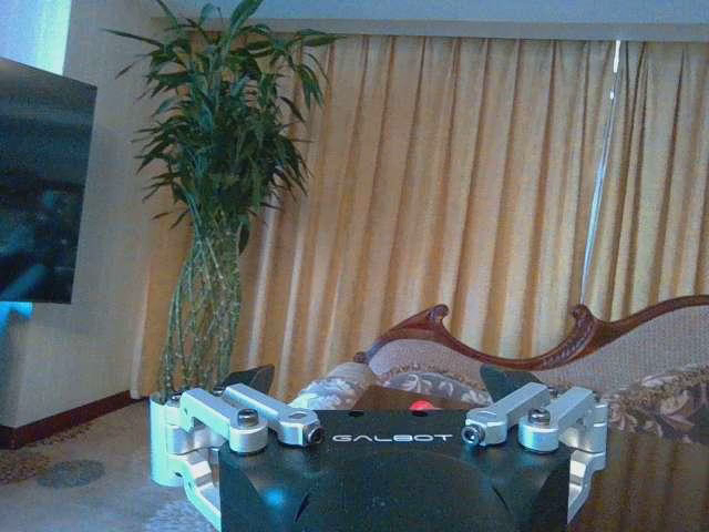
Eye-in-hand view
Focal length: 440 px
- How far does the surface at 209,295 lie from the point of view of this shot in feet? Format: JSON
- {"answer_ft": 6}
- For this image, is the camera closer to the surface at 632,379 or not, when compared with the surface at 205,347? Format: JSON
- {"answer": true}
- Distance, the surface at 349,52 to the surface at 209,295 in feet? Format: JSON
- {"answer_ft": 5}
- What's the distance to the surface at 535,82 from the camera position in feet? Format: JSON
- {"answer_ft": 8}
- what is distance of the surface at 550,225 to the camera
Give it in feet. Format: JSON
- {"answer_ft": 7}
- Please verify whether the lens is less than 5.1ft from the surface at 349,52. Format: JSON
- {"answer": false}
